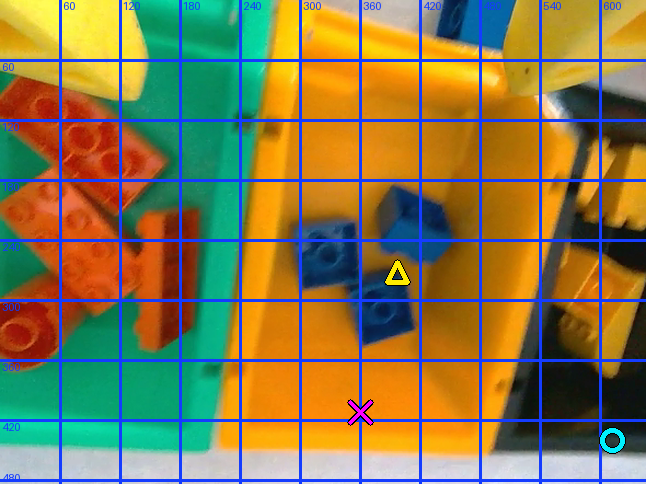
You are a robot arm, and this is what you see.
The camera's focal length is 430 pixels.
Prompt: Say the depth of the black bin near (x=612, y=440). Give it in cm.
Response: 20.8

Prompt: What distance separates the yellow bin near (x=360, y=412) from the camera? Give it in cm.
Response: 19.0

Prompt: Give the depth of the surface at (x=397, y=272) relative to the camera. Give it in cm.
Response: 22.6

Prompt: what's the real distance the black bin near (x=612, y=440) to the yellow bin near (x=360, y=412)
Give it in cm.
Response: 13.0

